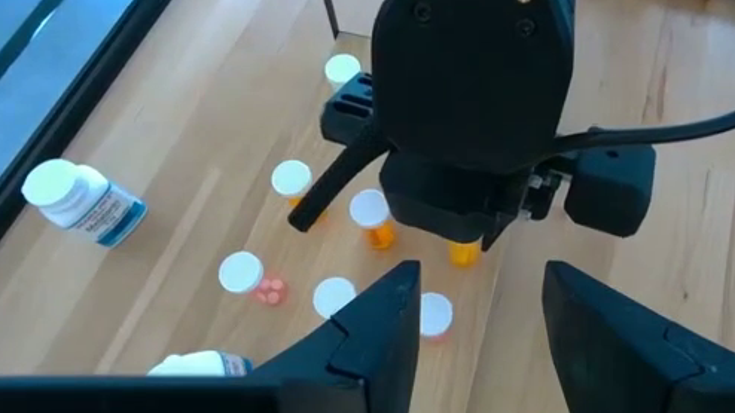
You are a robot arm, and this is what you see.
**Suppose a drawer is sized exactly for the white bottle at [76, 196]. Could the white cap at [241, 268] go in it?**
Yes.

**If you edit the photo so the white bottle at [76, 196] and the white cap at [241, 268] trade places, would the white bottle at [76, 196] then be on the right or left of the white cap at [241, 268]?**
Right.

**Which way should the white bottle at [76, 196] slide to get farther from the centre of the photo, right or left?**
Left.

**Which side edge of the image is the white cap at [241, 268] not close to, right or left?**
Right.

